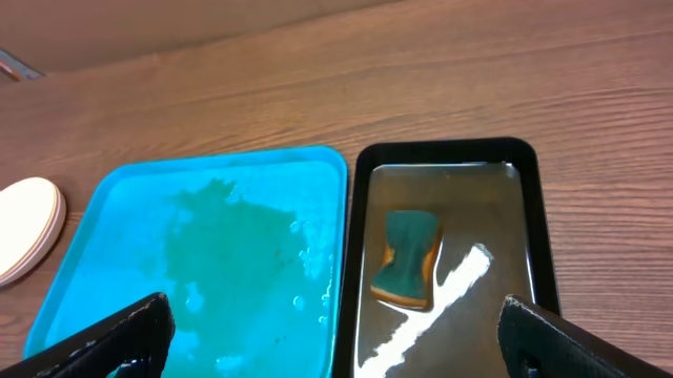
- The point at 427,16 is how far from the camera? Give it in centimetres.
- Roughly 54.8 centimetres from the viewpoint.
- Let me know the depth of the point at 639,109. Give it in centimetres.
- Close to 37.7 centimetres.
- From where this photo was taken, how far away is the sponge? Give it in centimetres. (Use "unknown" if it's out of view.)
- It's about 33.8 centimetres away.
